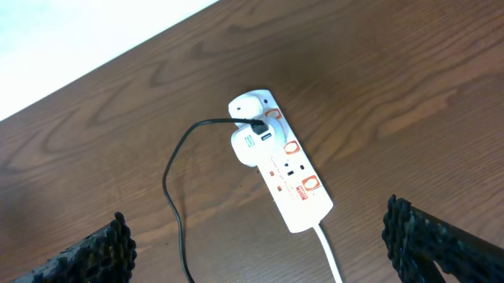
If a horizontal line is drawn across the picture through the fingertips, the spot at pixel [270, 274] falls below it.
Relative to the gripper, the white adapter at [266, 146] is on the right.
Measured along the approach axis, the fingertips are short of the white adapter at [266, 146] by 0.216 m.
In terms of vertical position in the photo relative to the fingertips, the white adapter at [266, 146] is further up.
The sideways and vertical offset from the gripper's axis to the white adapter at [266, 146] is 0.020 m to the right and 0.069 m down.
